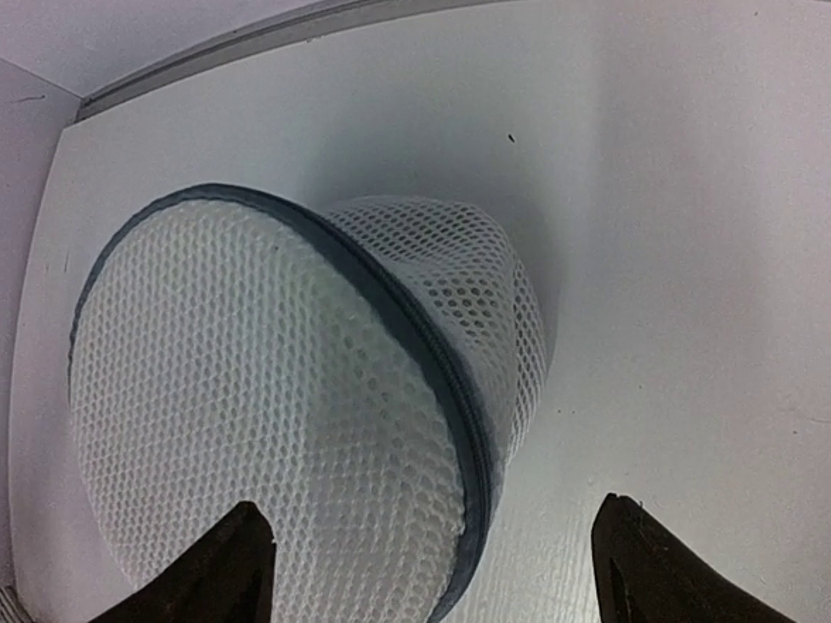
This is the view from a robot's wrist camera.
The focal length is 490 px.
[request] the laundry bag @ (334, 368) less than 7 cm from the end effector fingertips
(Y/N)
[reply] Y
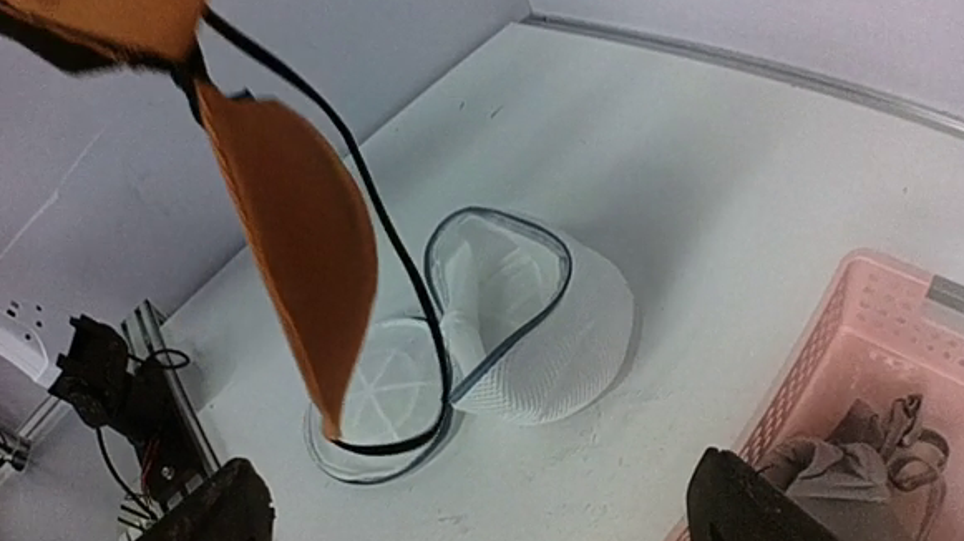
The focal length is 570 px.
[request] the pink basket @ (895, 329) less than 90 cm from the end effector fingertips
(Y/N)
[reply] Y
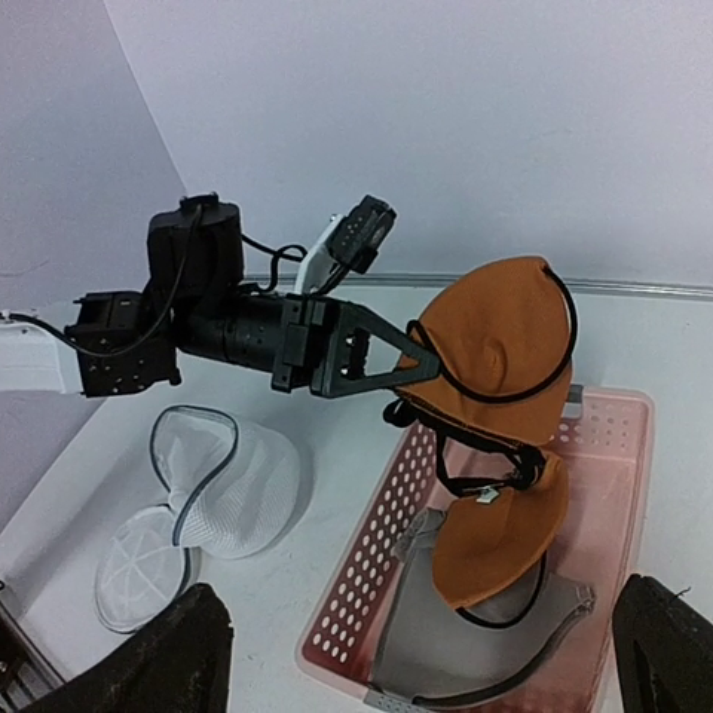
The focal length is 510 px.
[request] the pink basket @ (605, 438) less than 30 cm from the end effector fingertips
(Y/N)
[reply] N
